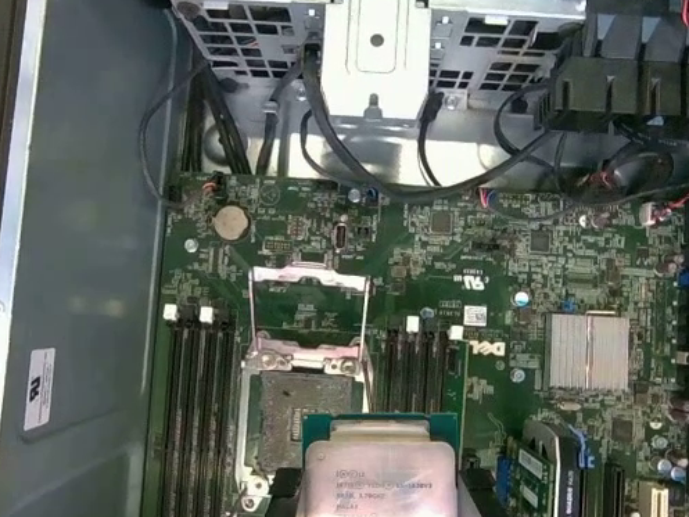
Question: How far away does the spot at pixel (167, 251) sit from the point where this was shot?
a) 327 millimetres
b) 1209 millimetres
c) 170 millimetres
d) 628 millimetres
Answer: a

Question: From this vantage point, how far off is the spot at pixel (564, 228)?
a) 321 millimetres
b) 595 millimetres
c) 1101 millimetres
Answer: a

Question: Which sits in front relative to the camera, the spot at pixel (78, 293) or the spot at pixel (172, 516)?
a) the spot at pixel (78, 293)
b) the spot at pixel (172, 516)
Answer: a

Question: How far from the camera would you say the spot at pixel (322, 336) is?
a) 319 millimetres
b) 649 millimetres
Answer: a

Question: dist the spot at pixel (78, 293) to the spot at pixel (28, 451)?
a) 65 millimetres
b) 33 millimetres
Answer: a

